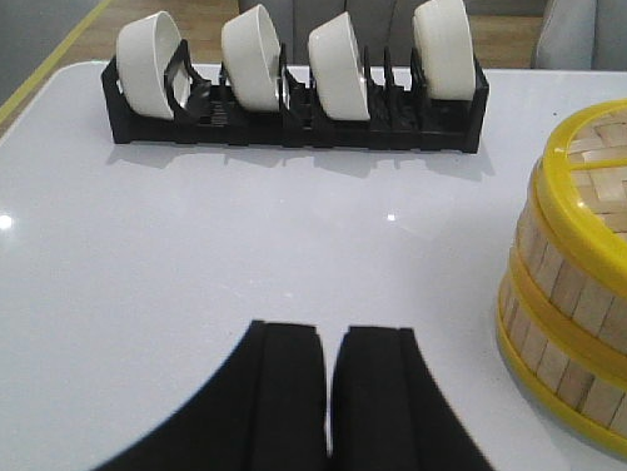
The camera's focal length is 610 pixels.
**How far away does the spot at pixel (237, 388) sit from the point where this was shot? [inches] Number only.**
3.6

**Estimate the distance between the camera and the spot at pixel (499, 470). [inches] Number only.**
14.9

**What's the distance from my viewpoint to the spot at pixel (237, 232)? [inches] Number only.**
22.1

**Report the depth value at the spot at pixel (273, 97). [inches] Number only.**
26.1

**how much behind the spot at pixel (155, 436) is the spot at pixel (134, 122)
[inches] Number only.**
23.5

